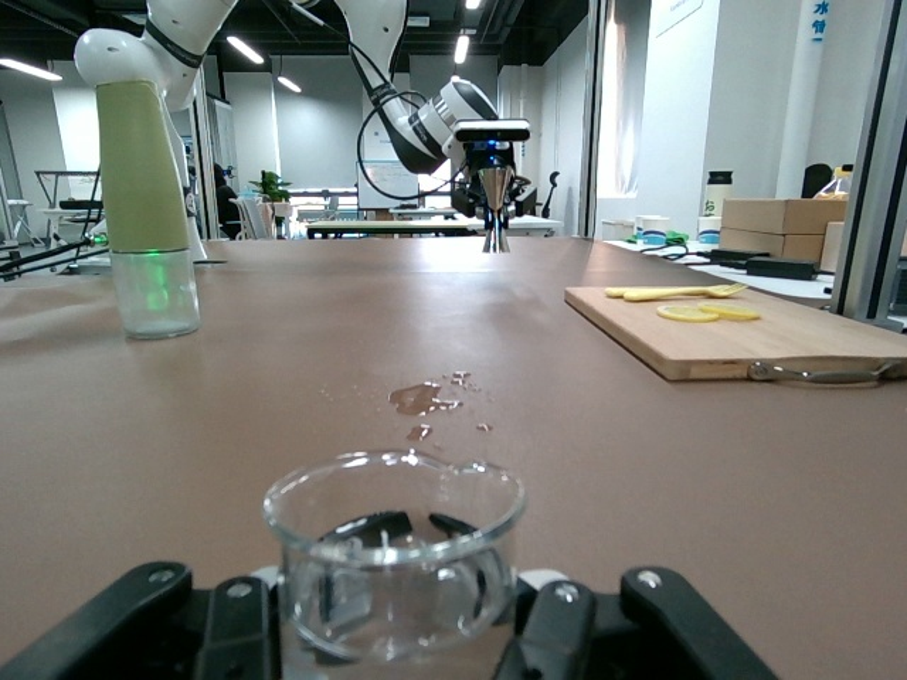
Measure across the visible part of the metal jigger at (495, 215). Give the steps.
Actual size ≈ 12.9 cm
Endpoints: (495, 166), (495, 251)
Size in the image = 251 - 166 = 85 px
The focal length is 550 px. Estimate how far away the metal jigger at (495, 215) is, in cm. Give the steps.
Depth = focal length · actual size / size in the image = 550 · 12.9 / 85 = 83.5 cm
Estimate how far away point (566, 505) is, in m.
0.243
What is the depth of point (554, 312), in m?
0.648
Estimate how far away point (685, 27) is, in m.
2.998
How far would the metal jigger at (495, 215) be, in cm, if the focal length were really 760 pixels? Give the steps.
Depth = focal length · actual size / size in the image = 760 · 12.9 / 85 = 115.3 cm
